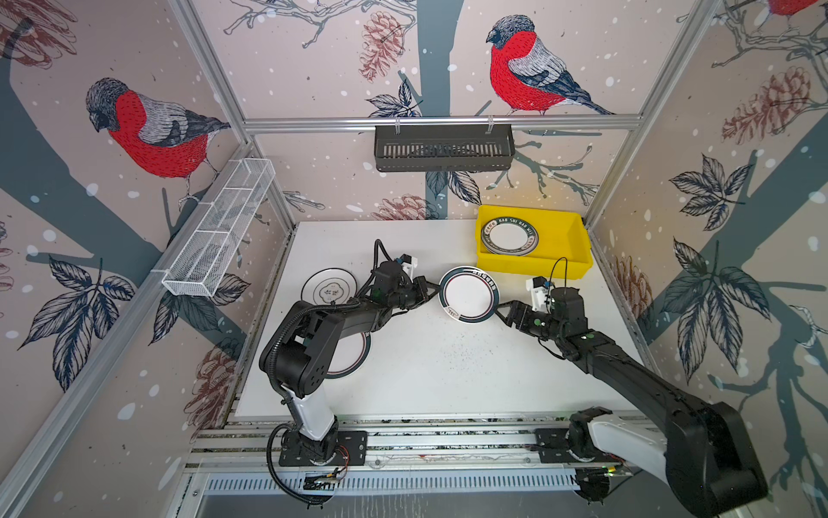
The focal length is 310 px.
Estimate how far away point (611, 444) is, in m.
0.591
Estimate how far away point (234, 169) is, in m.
0.892
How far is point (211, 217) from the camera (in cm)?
78.6
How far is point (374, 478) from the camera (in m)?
0.711
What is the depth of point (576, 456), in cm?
71.7
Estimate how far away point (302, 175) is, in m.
1.128
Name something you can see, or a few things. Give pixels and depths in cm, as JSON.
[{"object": "aluminium rail frame", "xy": [394, 443], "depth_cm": 75.6}, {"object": "black hanging wire basket", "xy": [409, 149], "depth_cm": 110.4}, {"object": "white wire mesh shelf", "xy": [197, 270], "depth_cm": 71.2}]
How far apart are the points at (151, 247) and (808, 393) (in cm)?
128.5
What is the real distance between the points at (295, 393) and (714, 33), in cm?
118.1
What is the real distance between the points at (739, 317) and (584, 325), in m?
0.323
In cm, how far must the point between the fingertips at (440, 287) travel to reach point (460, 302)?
7.3
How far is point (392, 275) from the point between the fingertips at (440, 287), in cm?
21.2
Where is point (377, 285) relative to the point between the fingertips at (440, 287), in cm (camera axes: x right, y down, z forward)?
-16.1, -2.5, -15.8
